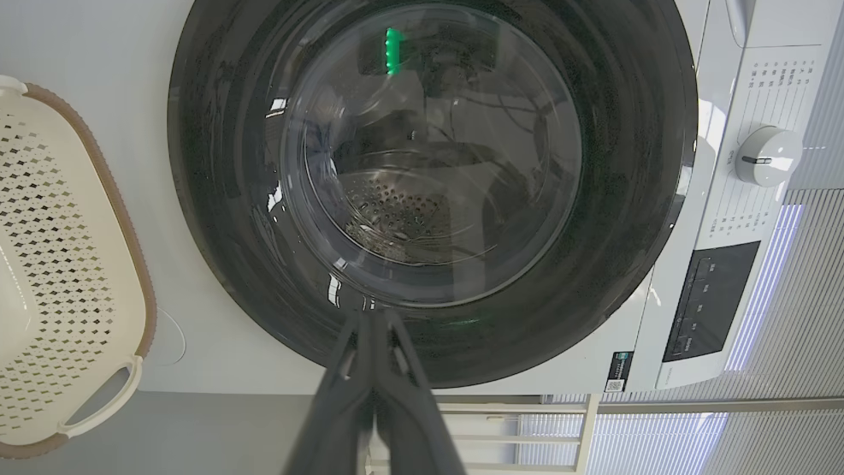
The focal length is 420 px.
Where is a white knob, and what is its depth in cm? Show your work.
Pixel: (767, 153)
Edge pixels: (760, 186), (776, 127)
Size in pixels = √((776 − 760)² + (186 − 127)²) = 61 px
True size ≈ 5.4 cm
Depth = focal length × true size / size in pixels = 420 × 5.4 / 61 = 37.2 cm
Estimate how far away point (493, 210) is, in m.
0.44
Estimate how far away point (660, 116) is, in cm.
33.6
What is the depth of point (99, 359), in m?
0.43
